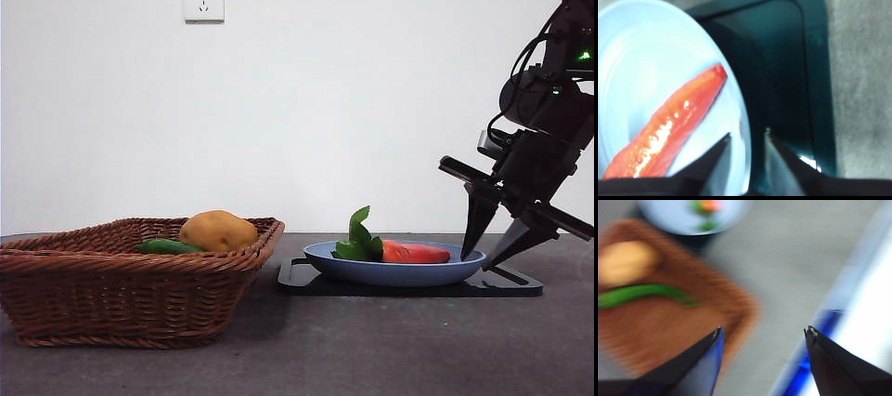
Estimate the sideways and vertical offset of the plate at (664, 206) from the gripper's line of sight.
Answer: Move 199 millimeters left and 61 millimeters up to align with the plate at (664, 206).
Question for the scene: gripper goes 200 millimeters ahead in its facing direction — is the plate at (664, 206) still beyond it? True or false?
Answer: true
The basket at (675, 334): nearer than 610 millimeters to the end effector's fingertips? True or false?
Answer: true
